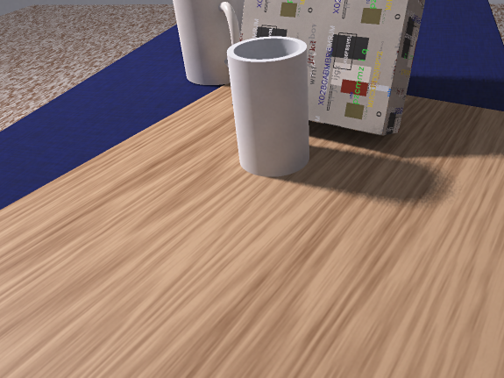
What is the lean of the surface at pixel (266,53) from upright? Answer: 0 deg
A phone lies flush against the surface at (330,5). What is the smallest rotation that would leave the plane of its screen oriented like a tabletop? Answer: 68 deg
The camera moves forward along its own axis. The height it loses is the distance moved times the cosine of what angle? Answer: 56 deg
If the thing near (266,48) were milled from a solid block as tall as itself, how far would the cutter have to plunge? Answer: 87 millimeters
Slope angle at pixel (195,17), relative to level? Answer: 89 deg
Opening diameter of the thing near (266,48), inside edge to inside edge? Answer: 49 millimeters
